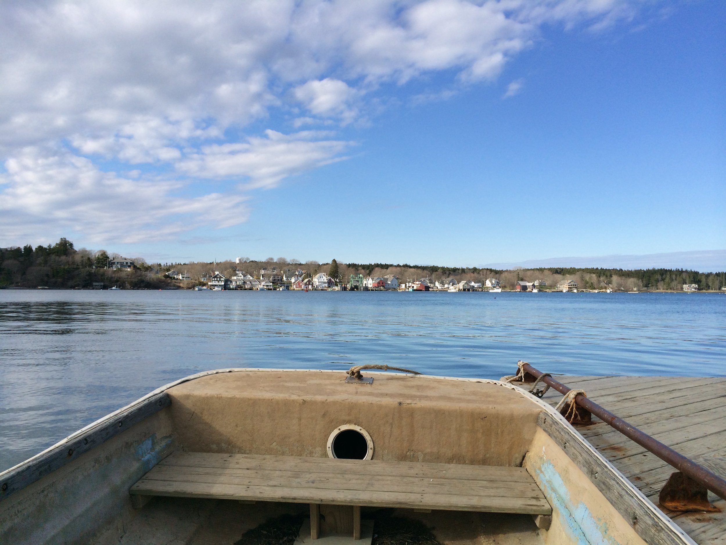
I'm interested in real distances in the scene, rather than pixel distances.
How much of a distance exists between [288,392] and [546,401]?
3480 millimetres

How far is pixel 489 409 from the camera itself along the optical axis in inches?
141

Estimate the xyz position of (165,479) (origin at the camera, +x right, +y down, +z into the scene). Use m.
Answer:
(-1.42, 1.49, 3.17)

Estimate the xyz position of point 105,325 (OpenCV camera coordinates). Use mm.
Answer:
(-16751, 3477, 28609)

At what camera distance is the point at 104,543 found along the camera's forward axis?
8.96ft

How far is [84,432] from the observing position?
2.81 m

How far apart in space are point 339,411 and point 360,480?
0.69 m

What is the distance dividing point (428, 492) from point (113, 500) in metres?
2.09

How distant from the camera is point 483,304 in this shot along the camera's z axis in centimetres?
7531

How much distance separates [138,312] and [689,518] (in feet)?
155

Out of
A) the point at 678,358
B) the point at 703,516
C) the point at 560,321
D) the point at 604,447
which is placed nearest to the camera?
the point at 703,516

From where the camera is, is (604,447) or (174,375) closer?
(604,447)

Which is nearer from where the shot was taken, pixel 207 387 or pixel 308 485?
pixel 308 485

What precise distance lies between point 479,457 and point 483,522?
0.47m

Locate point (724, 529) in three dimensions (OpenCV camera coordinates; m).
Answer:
(2.06, 1.47, 2.51)

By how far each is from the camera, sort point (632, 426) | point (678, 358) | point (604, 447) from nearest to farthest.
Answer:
point (632, 426) → point (604, 447) → point (678, 358)

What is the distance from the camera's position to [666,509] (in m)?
2.70

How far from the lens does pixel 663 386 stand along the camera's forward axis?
6211 mm

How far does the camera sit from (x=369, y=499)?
111 inches

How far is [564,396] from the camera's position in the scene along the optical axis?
4688 mm

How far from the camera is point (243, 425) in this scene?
3.72 metres

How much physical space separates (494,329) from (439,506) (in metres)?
28.4

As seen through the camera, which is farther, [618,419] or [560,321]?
[560,321]
